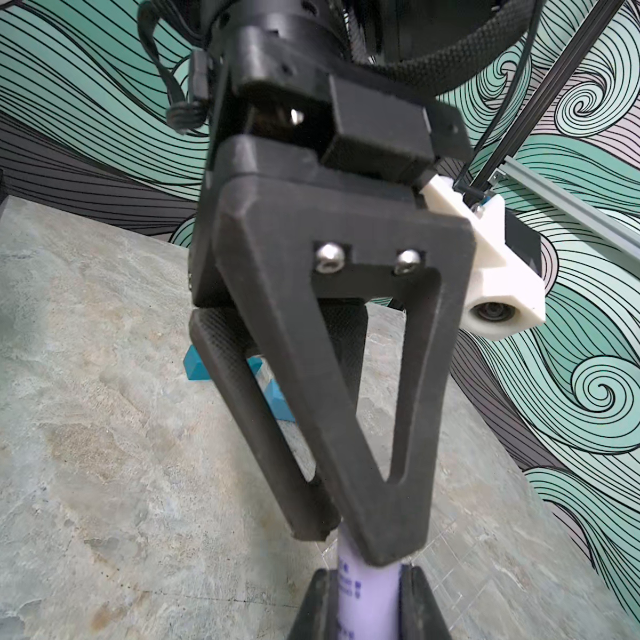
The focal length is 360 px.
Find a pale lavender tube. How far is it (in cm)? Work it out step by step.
Location: (367, 585)
Edges: (338, 581), (399, 581)
Size in the image = 399 − 338 = 61 px
True size ≈ 1.4 cm
Depth = focal length × true size ÷ size in the image = 360 × 1.4 ÷ 61 = 8.3 cm
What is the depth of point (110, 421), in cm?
27.2
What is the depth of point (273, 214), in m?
0.071
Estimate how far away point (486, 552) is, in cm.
40.5
